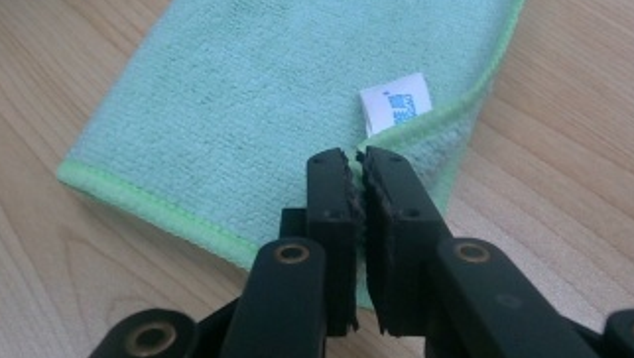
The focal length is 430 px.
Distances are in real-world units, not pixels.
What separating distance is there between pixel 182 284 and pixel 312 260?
7.6 cm

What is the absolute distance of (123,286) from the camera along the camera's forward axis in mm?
132

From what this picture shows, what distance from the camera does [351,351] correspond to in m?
0.12

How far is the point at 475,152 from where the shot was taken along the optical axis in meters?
0.13

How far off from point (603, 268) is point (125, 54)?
180 millimetres

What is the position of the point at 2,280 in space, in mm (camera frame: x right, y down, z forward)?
(-100, 32, 137)

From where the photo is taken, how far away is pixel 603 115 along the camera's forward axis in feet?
0.46

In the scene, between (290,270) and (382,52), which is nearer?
(290,270)

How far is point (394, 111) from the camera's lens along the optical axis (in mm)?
128

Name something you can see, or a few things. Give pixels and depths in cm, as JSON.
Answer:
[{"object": "small white label", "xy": [396, 103], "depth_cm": 13.0}]

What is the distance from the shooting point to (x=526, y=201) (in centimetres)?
13.1

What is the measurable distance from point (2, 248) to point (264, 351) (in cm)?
13.1

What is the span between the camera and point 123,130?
0.453 feet

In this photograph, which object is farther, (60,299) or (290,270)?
(60,299)

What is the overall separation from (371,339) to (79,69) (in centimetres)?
14.6

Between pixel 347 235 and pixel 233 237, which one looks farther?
pixel 233 237

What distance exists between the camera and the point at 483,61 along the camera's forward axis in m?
0.14

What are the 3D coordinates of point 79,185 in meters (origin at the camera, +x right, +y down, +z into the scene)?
(-0.074, 0.002, 0.133)
